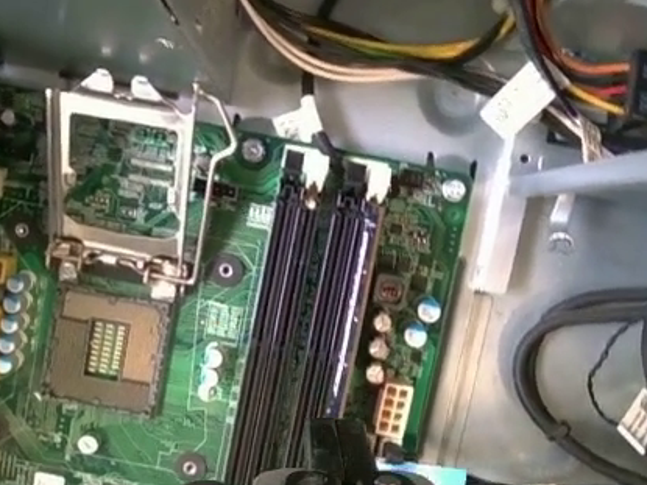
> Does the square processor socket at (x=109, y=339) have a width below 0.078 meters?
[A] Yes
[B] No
A
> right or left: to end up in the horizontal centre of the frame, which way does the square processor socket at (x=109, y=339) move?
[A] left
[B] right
B
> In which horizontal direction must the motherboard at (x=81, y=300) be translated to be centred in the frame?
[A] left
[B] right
B
